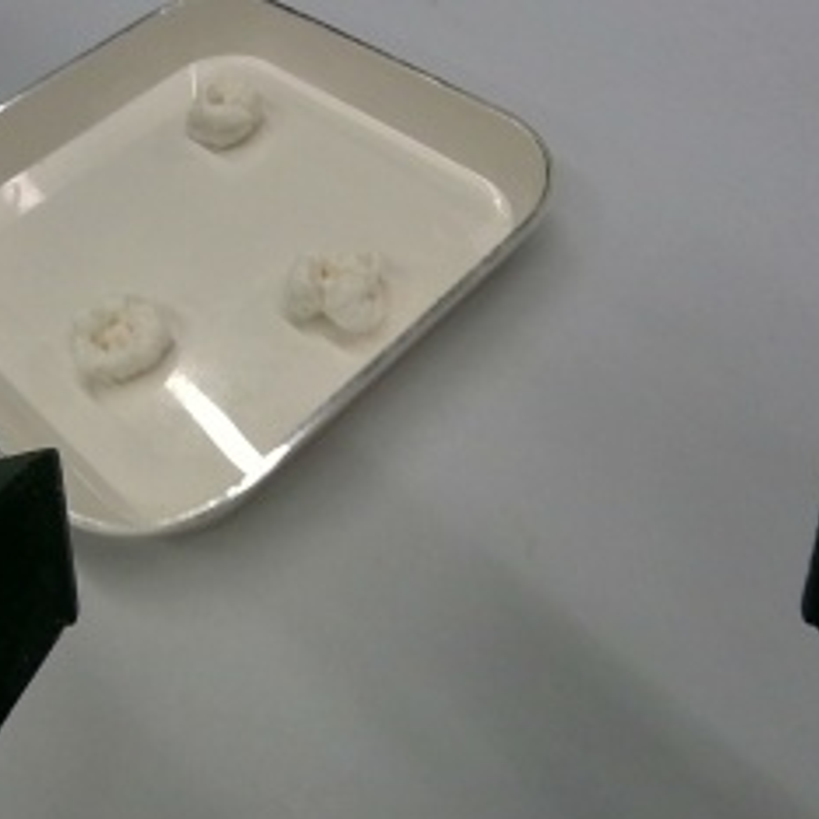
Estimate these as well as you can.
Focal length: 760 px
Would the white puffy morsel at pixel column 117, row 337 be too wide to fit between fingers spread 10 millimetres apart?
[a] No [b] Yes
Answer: b
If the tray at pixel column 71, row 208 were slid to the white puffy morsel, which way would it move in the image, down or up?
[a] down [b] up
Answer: a
